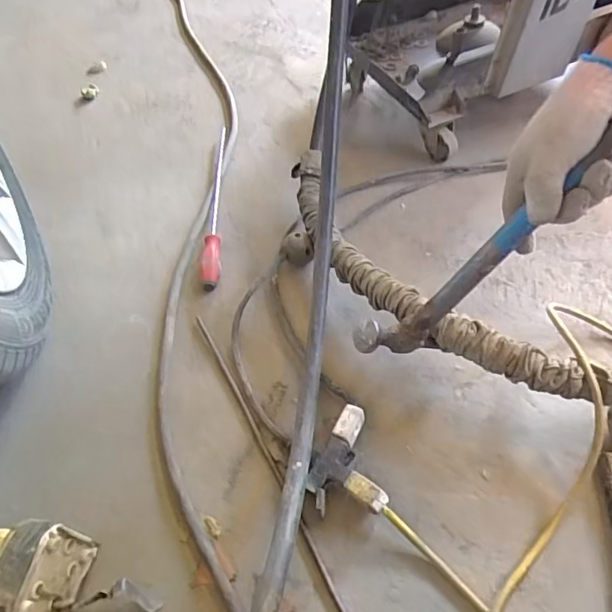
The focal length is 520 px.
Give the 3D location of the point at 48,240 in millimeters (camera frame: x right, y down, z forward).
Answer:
(-389, -99, 792)

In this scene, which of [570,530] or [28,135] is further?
[28,135]

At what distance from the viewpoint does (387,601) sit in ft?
1.518

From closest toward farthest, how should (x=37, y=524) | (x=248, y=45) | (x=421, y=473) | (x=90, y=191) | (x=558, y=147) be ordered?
(x=558, y=147) < (x=37, y=524) < (x=421, y=473) < (x=90, y=191) < (x=248, y=45)

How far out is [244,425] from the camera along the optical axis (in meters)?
0.571

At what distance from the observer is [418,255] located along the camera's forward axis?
0.727 meters

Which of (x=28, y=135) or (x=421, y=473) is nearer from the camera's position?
(x=421, y=473)

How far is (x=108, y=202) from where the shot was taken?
856 mm

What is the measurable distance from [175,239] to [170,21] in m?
0.820

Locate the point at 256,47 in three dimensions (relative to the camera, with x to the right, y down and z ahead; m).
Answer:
(-0.117, -0.618, 1.254)

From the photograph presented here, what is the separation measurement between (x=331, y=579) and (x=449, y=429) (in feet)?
0.637

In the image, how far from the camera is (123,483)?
53.9 cm

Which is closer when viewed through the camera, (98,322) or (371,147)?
(98,322)

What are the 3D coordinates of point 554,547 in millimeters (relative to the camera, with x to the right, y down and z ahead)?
(224, 218, 473)

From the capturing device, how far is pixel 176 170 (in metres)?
0.911

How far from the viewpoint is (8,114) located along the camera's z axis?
109.3 centimetres

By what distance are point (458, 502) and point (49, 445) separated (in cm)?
43.9

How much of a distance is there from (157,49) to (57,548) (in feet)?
3.749

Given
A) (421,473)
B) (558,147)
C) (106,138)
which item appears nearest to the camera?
(558,147)

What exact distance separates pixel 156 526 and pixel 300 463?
0.154 m

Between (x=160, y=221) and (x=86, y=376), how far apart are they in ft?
0.902

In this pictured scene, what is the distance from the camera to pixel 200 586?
1.579 feet

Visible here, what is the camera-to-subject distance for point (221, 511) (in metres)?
0.522
